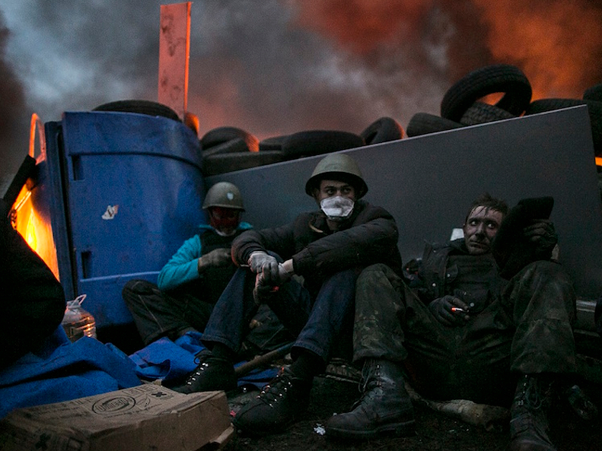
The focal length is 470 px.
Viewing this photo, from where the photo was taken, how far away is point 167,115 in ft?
14.7

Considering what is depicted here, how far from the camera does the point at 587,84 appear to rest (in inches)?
268

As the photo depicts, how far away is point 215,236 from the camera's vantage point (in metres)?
3.79

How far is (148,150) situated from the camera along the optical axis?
391 centimetres

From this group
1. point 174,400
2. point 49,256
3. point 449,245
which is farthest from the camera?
point 49,256

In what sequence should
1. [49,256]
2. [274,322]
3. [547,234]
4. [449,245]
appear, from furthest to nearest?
[49,256] > [274,322] > [449,245] > [547,234]

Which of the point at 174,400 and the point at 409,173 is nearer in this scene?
the point at 174,400

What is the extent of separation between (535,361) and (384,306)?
1.98ft

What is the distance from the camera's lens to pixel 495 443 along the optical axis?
5.76 ft

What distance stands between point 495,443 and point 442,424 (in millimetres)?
260

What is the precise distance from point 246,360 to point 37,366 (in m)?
1.66

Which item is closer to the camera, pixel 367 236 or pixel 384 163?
pixel 367 236

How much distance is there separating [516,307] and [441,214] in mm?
1504

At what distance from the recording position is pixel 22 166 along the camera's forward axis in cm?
400

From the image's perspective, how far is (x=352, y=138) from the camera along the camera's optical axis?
426 centimetres

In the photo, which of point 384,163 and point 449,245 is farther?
point 384,163

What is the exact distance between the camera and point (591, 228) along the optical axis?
2.73 m

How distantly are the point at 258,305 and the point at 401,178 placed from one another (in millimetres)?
1707

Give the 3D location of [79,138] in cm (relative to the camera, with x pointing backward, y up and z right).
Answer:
(-368, 67, -169)

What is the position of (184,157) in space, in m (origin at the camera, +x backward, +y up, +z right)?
(-4.20, 0.60, -1.02)

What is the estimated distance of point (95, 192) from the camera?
3688mm

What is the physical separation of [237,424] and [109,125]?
2.78 m

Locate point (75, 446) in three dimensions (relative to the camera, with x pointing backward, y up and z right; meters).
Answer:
(-1.15, -0.53, -0.54)
